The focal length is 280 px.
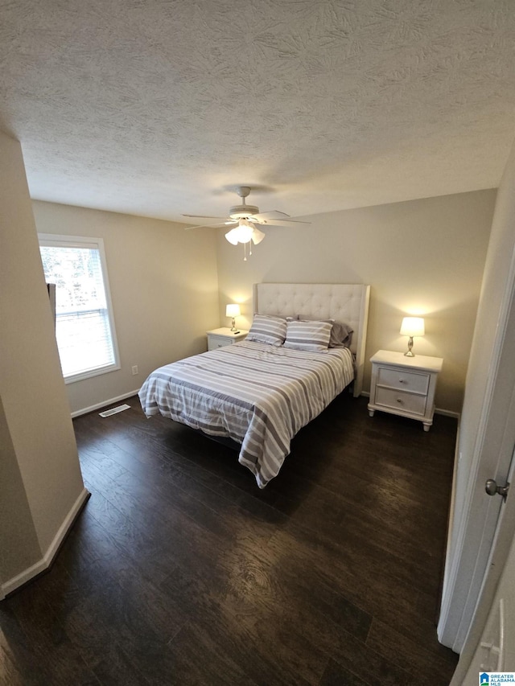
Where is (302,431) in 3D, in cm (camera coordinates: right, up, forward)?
(47, -94, 293)

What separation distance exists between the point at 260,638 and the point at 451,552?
104 cm

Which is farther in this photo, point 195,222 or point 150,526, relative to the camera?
point 195,222

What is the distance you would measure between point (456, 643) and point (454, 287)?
2822 millimetres

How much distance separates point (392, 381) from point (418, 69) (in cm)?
256

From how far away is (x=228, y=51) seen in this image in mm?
952

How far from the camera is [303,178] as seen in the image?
222cm

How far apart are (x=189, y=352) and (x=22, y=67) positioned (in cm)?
375

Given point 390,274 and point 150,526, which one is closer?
point 150,526

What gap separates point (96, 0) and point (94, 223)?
2.87m

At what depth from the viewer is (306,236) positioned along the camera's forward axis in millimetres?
3758

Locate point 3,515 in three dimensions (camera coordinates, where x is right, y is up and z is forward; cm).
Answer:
(-130, -88, 142)

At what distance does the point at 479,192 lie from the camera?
2650mm

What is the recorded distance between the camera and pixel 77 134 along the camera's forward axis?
1.52 m

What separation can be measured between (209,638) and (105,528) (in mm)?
970

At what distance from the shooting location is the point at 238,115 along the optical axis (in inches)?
52.7

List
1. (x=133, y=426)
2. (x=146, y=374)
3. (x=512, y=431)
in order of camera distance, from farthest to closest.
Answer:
(x=146, y=374)
(x=133, y=426)
(x=512, y=431)

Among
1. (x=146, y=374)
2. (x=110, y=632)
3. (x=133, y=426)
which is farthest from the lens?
(x=146, y=374)

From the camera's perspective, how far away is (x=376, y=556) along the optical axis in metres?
1.61

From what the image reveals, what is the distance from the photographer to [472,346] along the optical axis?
2.59m

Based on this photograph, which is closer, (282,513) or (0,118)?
(0,118)

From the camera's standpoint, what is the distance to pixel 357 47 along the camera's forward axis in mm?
933

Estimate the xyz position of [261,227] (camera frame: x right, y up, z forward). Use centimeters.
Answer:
(7, 171, 408)
